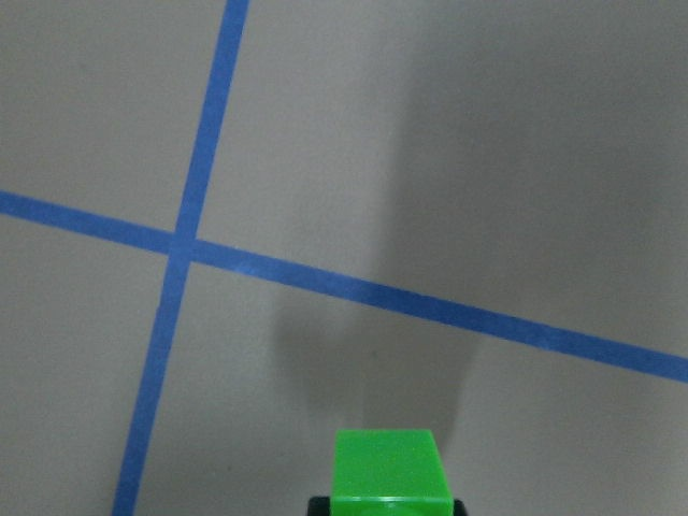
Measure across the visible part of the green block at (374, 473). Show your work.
Physical span ≈ 3.0 cm
Edges: (333, 473), (444, 473)
Span in pixels = 444 − 333 = 111 px
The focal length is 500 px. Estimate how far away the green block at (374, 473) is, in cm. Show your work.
Distance from the camera = focal length × physical span / span in pixels = 500 × 3.0 / 111 = 13.5 cm
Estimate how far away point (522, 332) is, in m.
0.210
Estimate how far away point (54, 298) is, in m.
0.221
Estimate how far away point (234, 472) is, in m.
0.219
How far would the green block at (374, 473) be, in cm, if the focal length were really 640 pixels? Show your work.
Distance from the camera = focal length × physical span / span in pixels = 640 × 3.0 / 111 = 17.3 cm
